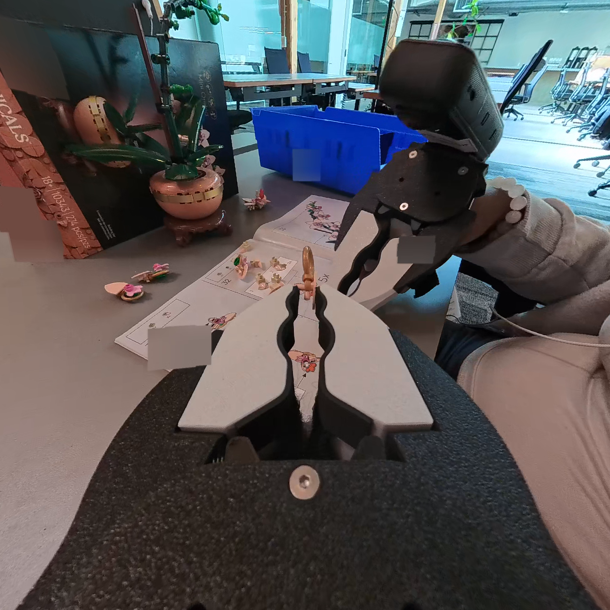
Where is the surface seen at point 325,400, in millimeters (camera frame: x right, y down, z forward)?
(6, 27, 72)

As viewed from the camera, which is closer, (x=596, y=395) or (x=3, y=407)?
(x=3, y=407)

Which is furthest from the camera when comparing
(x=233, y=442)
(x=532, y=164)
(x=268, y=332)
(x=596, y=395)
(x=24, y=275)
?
(x=532, y=164)

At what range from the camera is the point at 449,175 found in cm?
18.1

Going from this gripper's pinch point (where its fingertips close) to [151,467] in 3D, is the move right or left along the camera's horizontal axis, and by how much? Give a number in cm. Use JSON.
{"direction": "left", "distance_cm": 3.4}

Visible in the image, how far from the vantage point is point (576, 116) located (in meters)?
4.437

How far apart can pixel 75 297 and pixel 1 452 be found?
14.2 cm

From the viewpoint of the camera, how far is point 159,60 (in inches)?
9.74

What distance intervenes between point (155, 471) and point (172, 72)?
410 mm

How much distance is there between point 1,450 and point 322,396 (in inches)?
8.10

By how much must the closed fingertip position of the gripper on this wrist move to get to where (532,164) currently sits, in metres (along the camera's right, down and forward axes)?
(2.837, -1.742, 3.050)

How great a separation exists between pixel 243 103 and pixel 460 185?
3567 millimetres

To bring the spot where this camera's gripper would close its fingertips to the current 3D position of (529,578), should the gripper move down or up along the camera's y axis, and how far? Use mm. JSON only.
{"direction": "down", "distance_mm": 50}

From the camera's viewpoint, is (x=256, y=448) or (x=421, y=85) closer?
(x=256, y=448)

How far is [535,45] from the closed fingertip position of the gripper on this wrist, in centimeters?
790.0

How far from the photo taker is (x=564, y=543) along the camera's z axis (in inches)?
6.38

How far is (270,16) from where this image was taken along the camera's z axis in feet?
13.628

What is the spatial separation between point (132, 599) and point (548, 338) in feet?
1.136

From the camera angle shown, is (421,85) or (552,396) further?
(552,396)

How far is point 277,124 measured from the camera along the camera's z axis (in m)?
0.468

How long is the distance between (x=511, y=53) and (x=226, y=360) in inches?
316.16

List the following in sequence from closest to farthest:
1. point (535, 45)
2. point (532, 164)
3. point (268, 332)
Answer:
point (268, 332)
point (532, 164)
point (535, 45)

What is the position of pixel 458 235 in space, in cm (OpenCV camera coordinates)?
(10.6, -4.8, 17.6)

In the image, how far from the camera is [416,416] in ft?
0.214

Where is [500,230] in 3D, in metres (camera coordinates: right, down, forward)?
(0.178, -0.068, 0.233)

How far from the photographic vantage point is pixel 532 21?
4.667 metres

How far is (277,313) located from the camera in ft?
0.342
